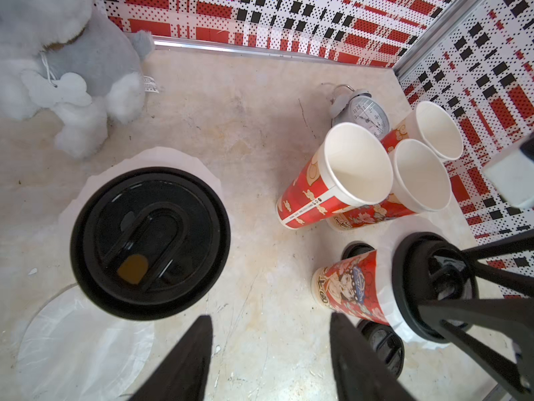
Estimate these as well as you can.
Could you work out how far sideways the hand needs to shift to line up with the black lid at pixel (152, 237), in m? 0.069 m to the left.
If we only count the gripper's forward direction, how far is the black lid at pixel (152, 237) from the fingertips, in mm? Around 46 mm.
